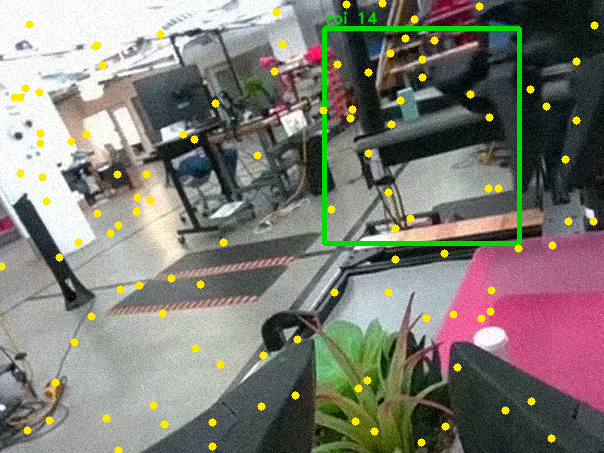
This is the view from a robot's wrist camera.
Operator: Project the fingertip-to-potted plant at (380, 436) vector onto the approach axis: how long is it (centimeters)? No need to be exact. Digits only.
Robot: 9
